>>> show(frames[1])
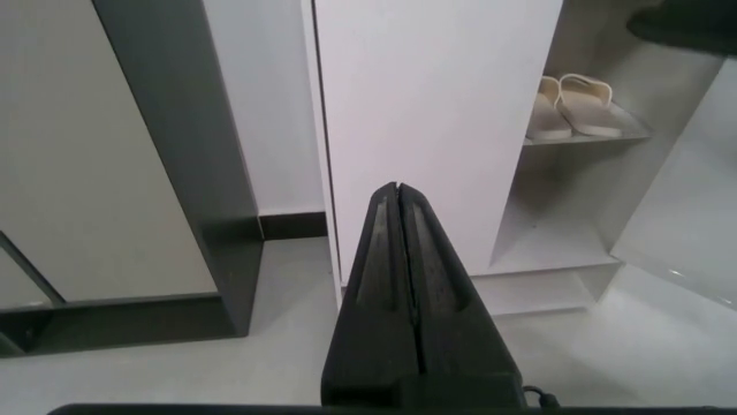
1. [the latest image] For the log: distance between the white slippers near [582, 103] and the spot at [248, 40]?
20.3 inches
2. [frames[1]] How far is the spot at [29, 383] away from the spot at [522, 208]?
34.6 inches
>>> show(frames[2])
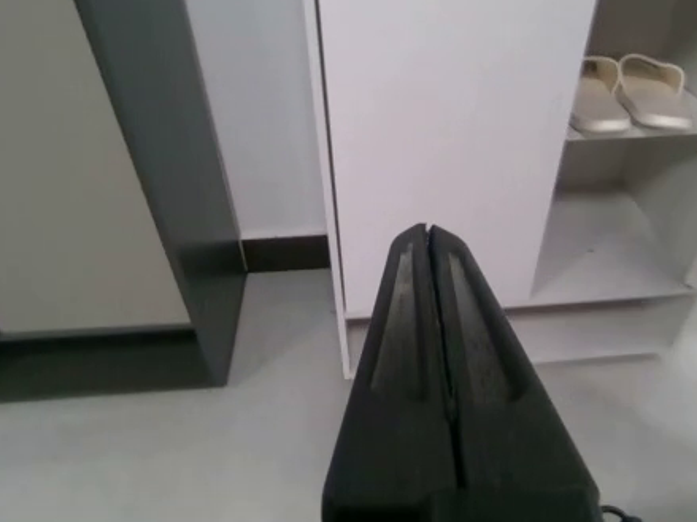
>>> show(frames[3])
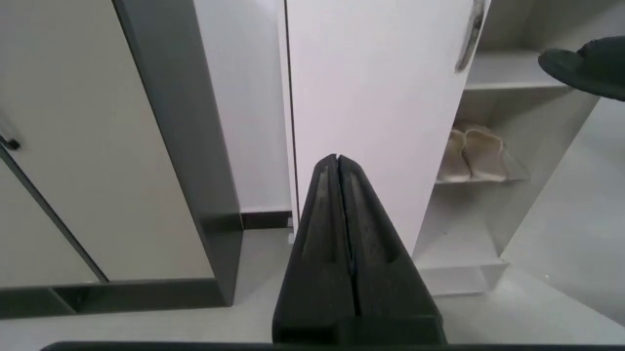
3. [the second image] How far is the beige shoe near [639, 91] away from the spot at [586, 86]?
2.3 inches
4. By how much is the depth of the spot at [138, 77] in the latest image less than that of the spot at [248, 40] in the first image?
7.4 inches
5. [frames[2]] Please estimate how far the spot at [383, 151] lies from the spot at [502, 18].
6.2 inches
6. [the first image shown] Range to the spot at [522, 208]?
27.4 inches
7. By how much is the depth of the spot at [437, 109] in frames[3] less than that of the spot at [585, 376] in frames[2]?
10.6 inches
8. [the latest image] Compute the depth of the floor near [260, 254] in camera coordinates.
34.5 inches
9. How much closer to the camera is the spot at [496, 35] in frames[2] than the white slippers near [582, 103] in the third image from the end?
4.9 inches
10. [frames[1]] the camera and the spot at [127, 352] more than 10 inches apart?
Yes
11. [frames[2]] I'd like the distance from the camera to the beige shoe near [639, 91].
23.1 inches
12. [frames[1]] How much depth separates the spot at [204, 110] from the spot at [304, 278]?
8.6 inches
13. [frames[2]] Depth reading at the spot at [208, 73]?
27.8 inches
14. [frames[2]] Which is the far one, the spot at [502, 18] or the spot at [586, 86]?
The spot at [586, 86]
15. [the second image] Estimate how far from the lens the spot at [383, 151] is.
19.8 inches
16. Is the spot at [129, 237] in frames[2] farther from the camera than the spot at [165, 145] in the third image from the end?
Yes
